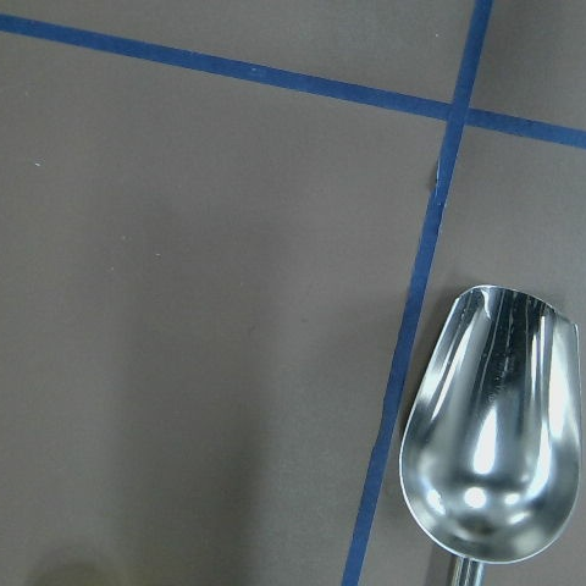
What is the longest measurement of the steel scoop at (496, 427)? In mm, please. 154 millimeters
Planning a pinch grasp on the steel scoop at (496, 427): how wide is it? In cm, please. 9.7 centimeters
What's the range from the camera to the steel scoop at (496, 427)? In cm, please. 32.2 centimeters
